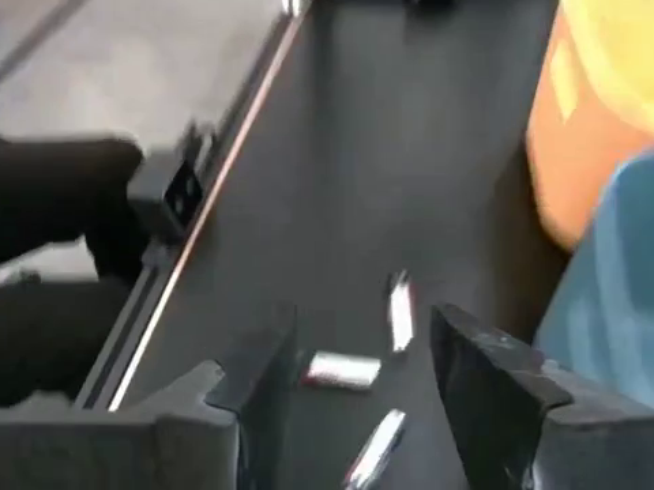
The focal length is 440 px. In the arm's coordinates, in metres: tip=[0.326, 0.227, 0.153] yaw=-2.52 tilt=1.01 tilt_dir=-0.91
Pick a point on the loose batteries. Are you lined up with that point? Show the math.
Loose batteries: pixel (342, 370)
Where the gripper would land if it went straight down: (352, 460)
Error right in the image ≈ -0.004 m
Error up in the image ≈ 0.048 m
Image right, in the arm's axes = (cos(yaw), sin(yaw)) = (cos(-2.52), sin(-2.52)) = (-0.813, -0.582)
Image up, in the arm's axes = (-sin(yaw), cos(yaw)) = (0.582, -0.813)
Move = error right * image right + error up * image up = -0.004 * (-0.813, -0.582) + 0.048 * (0.582, -0.813) = (0.031, -0.037) m
New position = tip + move = (0.326, 0.227) + (0.031, -0.037) = (0.357, 0.190) m
Length of the move = sqrt(0.031^2 + (-0.037)^2) = 0.048 m
Lined up (within 0.02 m)? 0.048 >= 0.02, so no
